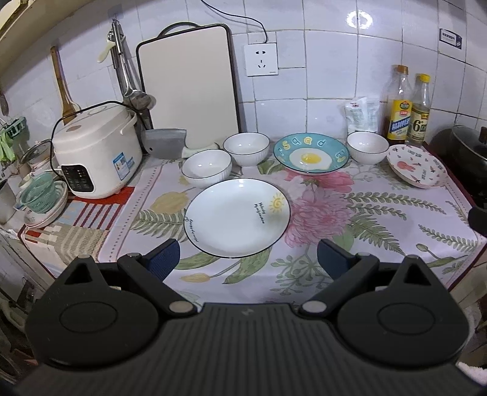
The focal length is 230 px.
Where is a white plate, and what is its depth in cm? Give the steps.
Pixel: (236, 216)
Edges: (186, 233), (288, 203)
Span in the image = sqrt((288 - 186)^2 + (233 - 203)^2) = 106 px
Physical span ≈ 20.2 cm
Depth = focal length * physical span / span in the image = 230 * 20.2 / 106 = 43.8 cm
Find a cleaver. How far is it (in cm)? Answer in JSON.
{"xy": [164, 143], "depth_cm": 65.5}
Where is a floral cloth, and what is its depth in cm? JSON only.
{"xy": [350, 219], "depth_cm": 41.4}
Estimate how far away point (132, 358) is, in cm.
3.7
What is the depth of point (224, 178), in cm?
50.7
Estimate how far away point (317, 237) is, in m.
0.395
